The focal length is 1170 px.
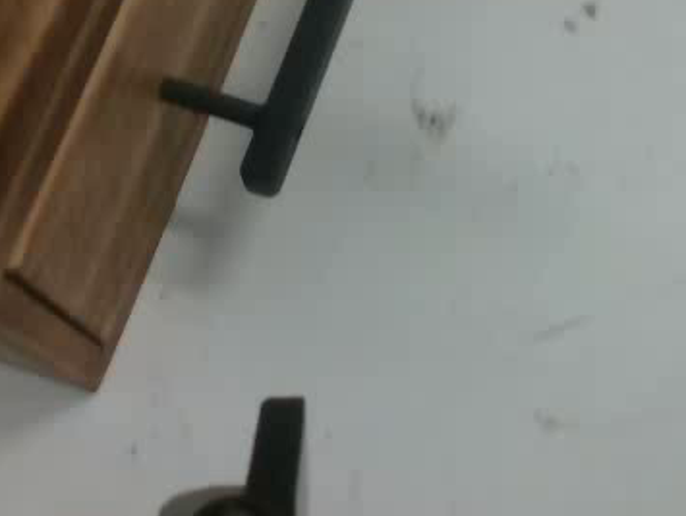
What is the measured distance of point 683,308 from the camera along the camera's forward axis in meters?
0.468

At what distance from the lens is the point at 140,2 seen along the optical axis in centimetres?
39.7

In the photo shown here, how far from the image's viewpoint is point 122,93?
0.408m

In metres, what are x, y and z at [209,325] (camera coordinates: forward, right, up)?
(0.482, -0.055, -0.028)

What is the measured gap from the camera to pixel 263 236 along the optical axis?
49.2 cm

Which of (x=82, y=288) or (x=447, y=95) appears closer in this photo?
(x=82, y=288)

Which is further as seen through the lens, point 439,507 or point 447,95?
point 447,95

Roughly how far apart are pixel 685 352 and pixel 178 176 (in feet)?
0.719

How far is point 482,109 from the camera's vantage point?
1.640 ft

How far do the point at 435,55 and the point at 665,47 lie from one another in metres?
0.099

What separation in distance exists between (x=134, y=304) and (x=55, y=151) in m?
0.123

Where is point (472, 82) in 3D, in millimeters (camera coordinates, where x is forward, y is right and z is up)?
(504, 56, 77)

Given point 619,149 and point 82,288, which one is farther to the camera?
point 619,149

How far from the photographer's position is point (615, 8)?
0.508 m

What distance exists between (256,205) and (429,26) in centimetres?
11.2

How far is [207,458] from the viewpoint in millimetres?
467

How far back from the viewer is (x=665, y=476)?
17.74 inches

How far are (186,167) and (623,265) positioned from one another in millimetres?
188

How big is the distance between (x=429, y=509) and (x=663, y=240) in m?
0.144

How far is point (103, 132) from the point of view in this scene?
0.403 m

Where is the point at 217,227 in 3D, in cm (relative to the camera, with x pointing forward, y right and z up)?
(49.5, -5.3, 1.3)
